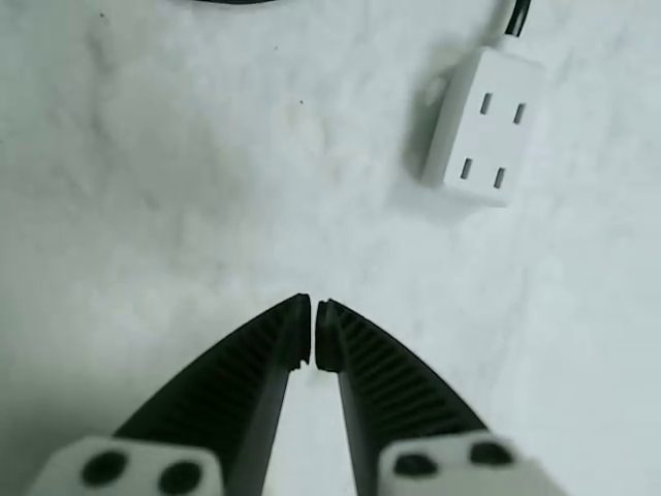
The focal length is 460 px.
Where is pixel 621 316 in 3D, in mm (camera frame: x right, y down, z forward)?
(115, 28, 191)

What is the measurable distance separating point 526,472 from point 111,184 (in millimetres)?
160

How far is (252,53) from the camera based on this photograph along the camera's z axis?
0.167 meters

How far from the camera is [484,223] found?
0.597 ft

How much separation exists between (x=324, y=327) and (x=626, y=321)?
13.8 cm

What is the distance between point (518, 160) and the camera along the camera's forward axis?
15.8 cm

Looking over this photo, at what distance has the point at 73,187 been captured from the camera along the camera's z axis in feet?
0.556

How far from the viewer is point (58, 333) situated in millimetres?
176

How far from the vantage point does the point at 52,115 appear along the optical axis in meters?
0.166

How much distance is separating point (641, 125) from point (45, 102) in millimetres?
222

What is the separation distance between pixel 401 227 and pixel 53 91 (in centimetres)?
13.4

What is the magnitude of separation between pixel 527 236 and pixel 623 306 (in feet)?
0.167

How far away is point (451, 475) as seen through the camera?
0.072 m

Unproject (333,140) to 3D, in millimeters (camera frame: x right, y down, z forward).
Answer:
(-3, -40, 173)

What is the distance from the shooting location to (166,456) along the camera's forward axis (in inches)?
2.95

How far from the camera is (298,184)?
0.175 m

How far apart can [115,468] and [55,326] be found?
4.97 inches

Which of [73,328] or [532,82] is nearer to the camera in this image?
[532,82]

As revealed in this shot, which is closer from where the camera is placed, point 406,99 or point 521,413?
point 406,99

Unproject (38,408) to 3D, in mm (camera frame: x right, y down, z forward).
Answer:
(-116, 62, 180)
